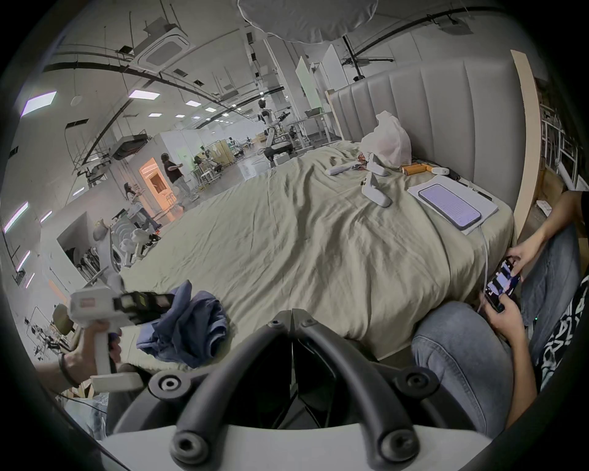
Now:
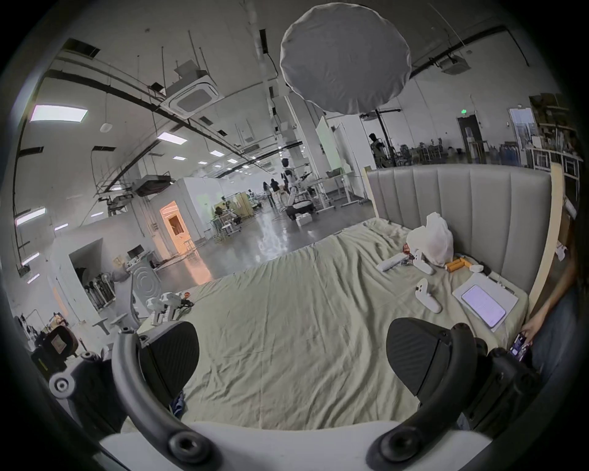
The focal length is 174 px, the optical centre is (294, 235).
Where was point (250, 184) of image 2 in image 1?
[232, 133]
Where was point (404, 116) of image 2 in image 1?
[395, 66]
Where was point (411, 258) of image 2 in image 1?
[365, 163]
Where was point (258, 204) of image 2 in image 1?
[239, 151]
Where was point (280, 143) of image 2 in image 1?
[261, 89]
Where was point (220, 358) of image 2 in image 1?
[166, 271]
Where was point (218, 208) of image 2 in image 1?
[197, 157]
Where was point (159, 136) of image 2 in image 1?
[131, 95]
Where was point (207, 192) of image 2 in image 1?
[186, 144]
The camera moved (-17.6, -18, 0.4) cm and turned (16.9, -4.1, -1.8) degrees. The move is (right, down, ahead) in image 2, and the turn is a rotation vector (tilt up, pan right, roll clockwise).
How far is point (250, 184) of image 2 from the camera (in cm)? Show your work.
Match in image 1: (232, 133)
Lens distortion: too large to triangulate
Depth by eye ~ 720.9 cm
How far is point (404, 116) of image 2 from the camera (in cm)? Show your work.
Match in image 1: (395, 66)
Lens distortion: too large to triangulate
Depth by eye ~ 605.0 cm
